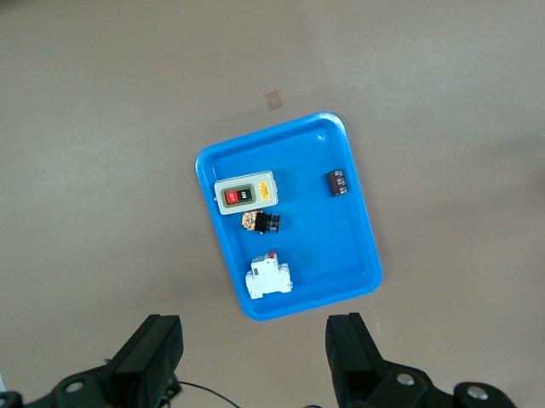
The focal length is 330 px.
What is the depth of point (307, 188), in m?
0.60
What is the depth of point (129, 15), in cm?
56.3
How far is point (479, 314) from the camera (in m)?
0.63
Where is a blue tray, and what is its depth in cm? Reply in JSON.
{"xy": [324, 240], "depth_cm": 61.4}
